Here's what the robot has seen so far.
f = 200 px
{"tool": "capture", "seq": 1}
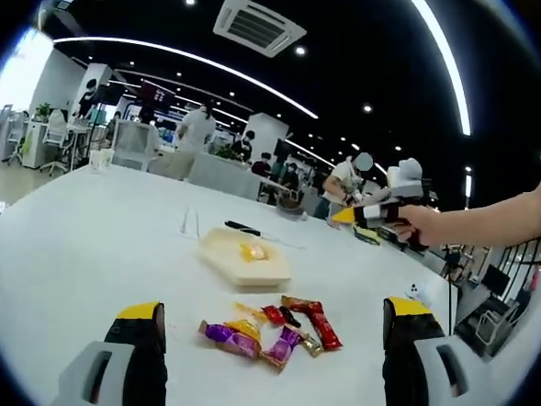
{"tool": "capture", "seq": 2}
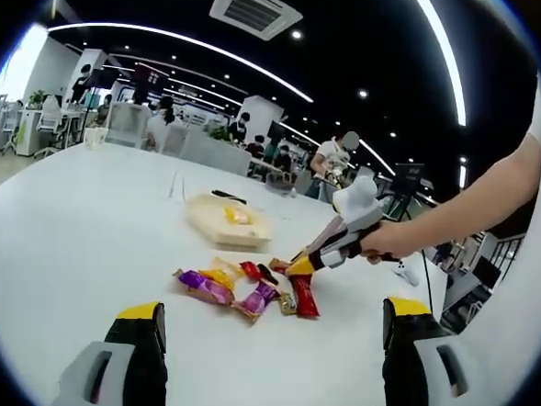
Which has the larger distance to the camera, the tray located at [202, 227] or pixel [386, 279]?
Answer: pixel [386, 279]
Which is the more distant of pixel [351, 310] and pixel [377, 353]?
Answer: pixel [351, 310]
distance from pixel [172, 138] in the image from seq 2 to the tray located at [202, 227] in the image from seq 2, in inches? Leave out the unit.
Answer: 68.6
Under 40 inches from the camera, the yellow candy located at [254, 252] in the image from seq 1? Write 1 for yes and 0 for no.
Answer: 1
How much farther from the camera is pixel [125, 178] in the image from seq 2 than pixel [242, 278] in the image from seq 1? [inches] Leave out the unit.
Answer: 4.8
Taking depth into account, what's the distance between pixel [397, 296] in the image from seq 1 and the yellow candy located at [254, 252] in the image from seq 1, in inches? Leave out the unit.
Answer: 20.9
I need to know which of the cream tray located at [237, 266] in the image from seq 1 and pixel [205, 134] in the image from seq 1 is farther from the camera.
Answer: pixel [205, 134] in the image from seq 1
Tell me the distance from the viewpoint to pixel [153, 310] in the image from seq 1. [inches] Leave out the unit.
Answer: 3.2
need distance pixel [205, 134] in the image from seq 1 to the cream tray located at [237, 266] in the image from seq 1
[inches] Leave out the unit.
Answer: 90.0
